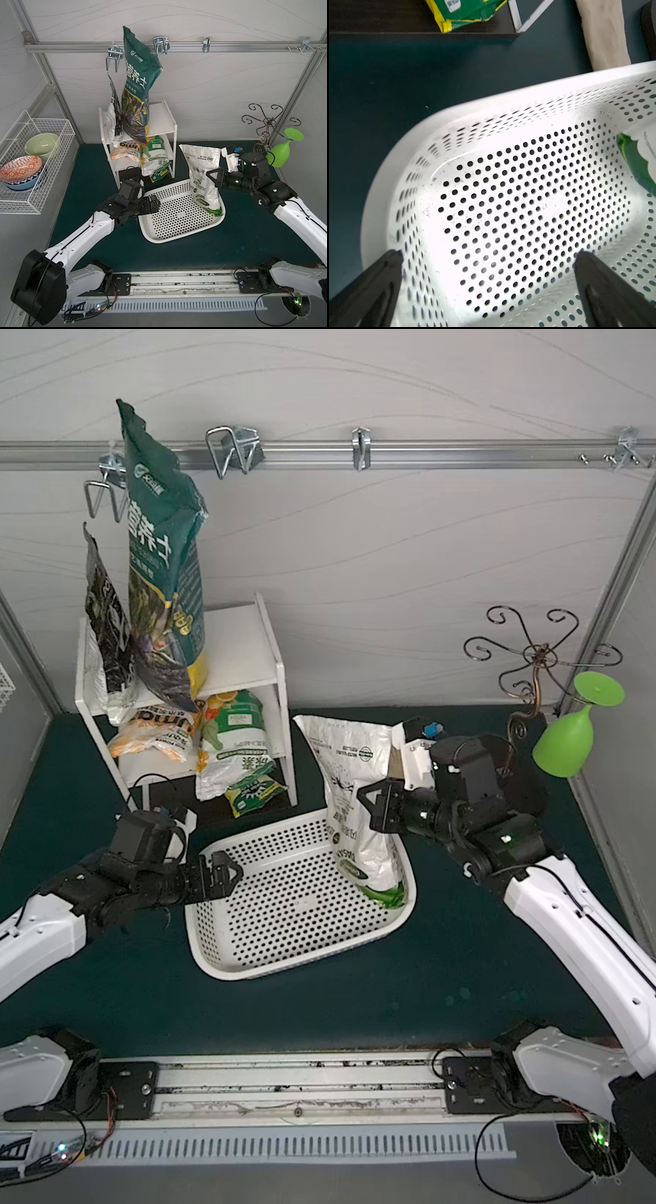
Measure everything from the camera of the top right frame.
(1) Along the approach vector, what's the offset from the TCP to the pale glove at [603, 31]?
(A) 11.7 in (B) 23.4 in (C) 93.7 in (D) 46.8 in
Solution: (A)
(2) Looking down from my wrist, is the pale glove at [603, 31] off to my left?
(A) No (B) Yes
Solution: (A)
